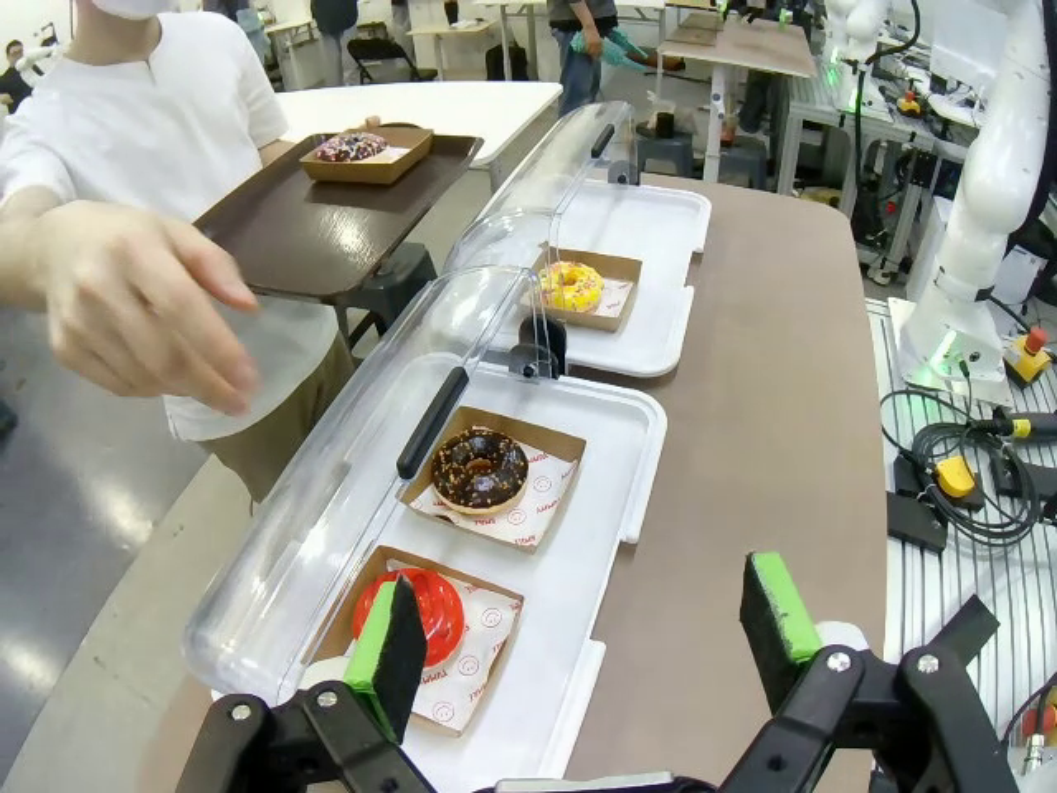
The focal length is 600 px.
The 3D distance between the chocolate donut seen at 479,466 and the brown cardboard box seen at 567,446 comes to 90 mm.
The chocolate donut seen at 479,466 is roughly 89 mm across.
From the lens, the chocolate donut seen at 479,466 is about 566 mm away.
